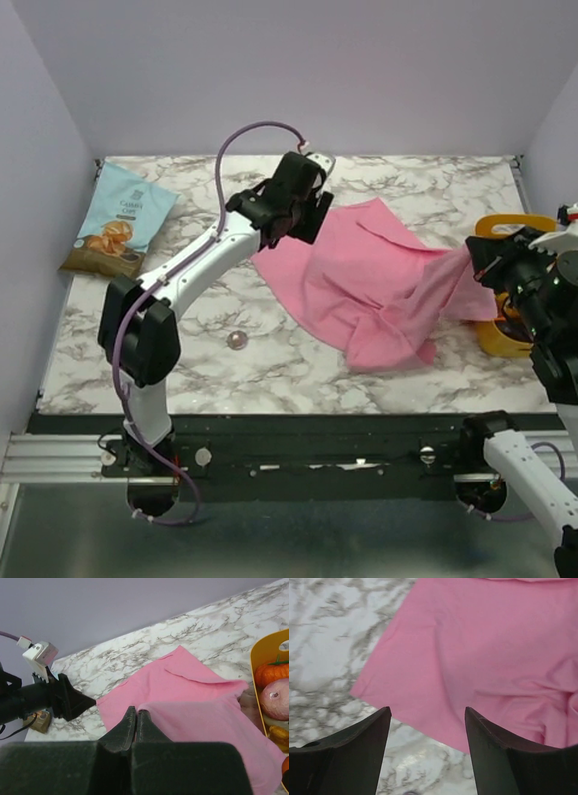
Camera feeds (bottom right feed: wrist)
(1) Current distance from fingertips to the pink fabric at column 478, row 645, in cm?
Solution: 19.8
